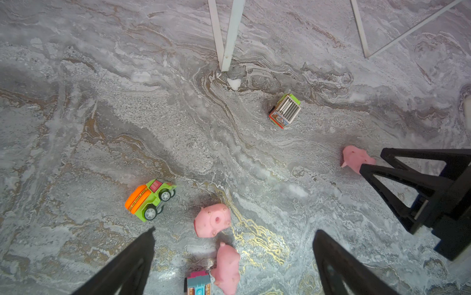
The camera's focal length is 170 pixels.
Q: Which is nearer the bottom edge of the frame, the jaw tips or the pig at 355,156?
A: the jaw tips
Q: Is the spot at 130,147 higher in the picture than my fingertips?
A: yes
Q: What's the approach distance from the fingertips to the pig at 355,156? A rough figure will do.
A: approximately 155 mm
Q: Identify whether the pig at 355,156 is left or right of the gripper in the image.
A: right
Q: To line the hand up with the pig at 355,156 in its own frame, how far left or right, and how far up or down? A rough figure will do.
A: right by 186 mm and down by 40 mm
